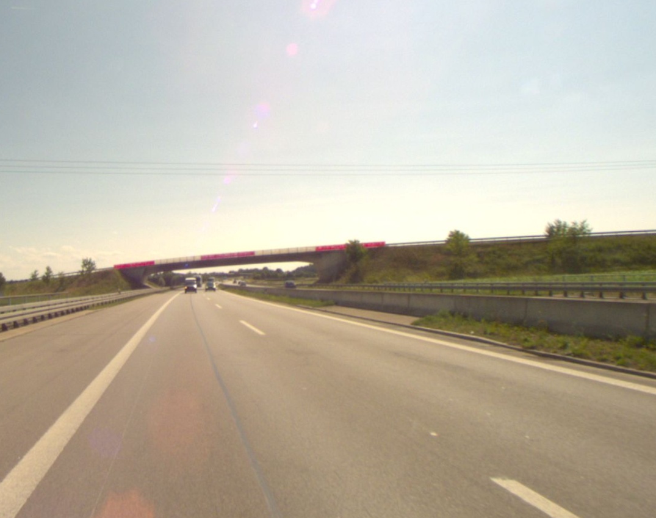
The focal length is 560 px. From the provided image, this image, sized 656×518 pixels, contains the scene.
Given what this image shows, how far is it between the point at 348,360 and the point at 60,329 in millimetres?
12271

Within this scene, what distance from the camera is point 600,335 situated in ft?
41.9

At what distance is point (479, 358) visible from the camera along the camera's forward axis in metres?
12.0

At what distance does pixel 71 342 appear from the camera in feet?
48.0

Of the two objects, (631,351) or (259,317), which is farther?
(259,317)

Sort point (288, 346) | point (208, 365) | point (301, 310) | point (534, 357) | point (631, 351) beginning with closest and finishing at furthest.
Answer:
point (208, 365) < point (631, 351) < point (534, 357) < point (288, 346) < point (301, 310)

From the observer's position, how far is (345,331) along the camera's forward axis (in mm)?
17758

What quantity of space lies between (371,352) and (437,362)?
1.78 meters

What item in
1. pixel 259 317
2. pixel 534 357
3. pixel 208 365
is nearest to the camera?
pixel 208 365

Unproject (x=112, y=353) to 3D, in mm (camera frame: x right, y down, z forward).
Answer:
(-5107, 2234, 12375)

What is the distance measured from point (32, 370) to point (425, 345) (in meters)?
8.96

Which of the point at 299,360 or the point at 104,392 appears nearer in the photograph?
the point at 104,392

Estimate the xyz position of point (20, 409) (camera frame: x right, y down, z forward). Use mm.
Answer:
(-4121, 2026, 6659)

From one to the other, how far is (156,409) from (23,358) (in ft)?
21.1

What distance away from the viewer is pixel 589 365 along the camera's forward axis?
11177 millimetres

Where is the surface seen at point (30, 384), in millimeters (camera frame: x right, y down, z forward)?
(-5056, 2128, 8511)

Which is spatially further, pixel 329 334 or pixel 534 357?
pixel 329 334

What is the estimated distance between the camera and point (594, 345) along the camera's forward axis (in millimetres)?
12561

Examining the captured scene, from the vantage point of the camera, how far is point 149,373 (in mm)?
9678

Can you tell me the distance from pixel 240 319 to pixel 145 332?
584cm

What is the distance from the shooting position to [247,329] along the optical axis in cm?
1863

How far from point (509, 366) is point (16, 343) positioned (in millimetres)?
12490

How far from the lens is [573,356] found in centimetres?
1165
